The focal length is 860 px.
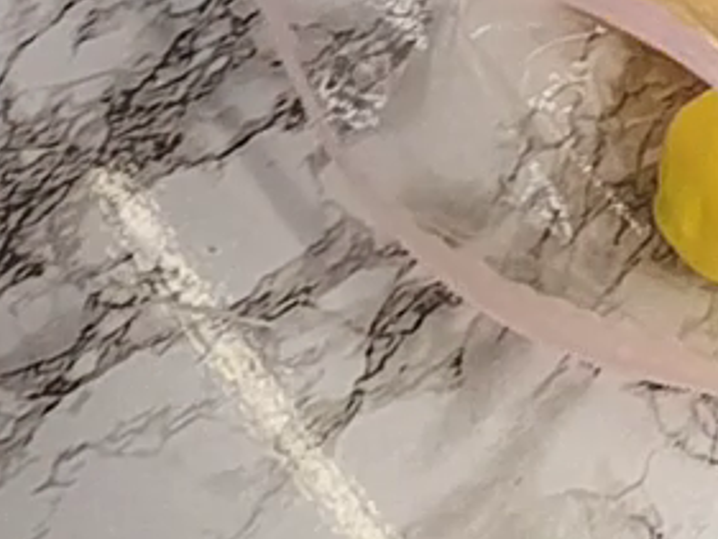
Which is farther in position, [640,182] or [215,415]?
[640,182]

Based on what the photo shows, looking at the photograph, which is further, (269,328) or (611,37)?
(611,37)

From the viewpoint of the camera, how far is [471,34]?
0.885 feet

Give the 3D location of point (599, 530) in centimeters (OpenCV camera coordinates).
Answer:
(7.0, 7.8, 24.2)

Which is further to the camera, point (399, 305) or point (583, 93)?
point (583, 93)

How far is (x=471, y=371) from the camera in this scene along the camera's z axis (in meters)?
0.246

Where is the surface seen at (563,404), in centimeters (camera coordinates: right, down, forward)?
(6.0, 4.0, 24.9)

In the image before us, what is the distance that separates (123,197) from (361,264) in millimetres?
70

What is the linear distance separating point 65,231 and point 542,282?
14.0cm

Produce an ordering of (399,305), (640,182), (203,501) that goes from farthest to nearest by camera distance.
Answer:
(640,182) > (399,305) > (203,501)

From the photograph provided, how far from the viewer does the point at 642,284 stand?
262mm

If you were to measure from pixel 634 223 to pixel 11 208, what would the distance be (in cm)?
19.0

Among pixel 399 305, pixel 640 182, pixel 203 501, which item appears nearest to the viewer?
pixel 203 501

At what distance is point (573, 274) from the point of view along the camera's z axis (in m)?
0.258

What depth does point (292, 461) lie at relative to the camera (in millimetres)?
231

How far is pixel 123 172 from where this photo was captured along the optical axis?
240 millimetres

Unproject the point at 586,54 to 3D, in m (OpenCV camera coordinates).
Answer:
(0.076, -0.072, 0.276)

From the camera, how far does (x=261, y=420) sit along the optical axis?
0.232 m

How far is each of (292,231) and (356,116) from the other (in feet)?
0.135

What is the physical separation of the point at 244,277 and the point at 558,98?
117 millimetres

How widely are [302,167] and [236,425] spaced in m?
0.077

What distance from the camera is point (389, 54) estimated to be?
0.263 metres

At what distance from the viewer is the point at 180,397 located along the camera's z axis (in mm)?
230
